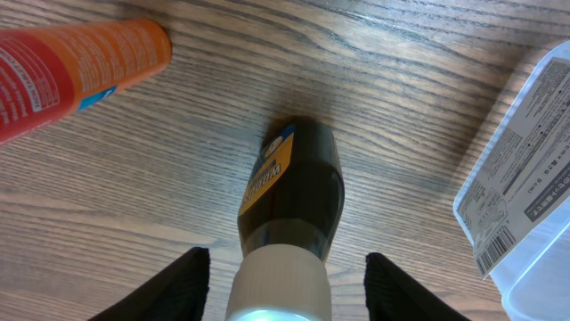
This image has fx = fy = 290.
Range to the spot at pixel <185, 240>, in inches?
8.4
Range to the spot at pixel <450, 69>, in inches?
5.7
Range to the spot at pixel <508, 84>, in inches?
5.7
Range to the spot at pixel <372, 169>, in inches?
6.9
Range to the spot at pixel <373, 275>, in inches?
3.4
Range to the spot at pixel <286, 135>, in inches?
5.8
